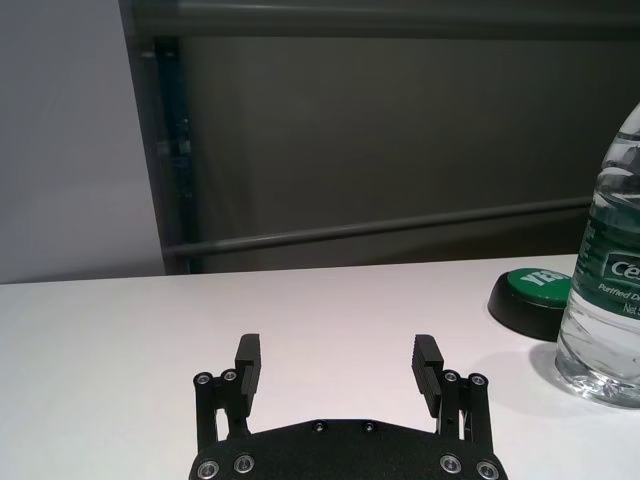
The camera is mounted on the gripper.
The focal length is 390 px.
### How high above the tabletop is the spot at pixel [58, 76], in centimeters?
Relative to the tabletop, the height of the spot at pixel [58, 76] is 21.9 cm.

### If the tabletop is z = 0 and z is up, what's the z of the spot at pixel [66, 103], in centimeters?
Measured up from the tabletop, the spot at pixel [66, 103] is at 19.4 cm.

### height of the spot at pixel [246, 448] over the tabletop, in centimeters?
The spot at pixel [246, 448] is 11.9 cm above the tabletop.

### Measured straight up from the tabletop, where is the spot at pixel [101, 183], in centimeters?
Measured up from the tabletop, the spot at pixel [101, 183] is at 11.0 cm.

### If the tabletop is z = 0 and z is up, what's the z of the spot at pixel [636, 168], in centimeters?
Measured up from the tabletop, the spot at pixel [636, 168] is at 15.6 cm.

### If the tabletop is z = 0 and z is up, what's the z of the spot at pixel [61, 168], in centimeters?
The spot at pixel [61, 168] is 12.9 cm above the tabletop.

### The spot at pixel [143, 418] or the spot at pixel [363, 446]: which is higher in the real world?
Of the spot at pixel [143, 418] and the spot at pixel [363, 446], the spot at pixel [363, 446] is higher.

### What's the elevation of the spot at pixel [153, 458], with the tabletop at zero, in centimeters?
The spot at pixel [153, 458] is 0.0 cm above the tabletop.

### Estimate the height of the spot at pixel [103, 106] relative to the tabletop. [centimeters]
Relative to the tabletop, the height of the spot at pixel [103, 106] is 19.0 cm.

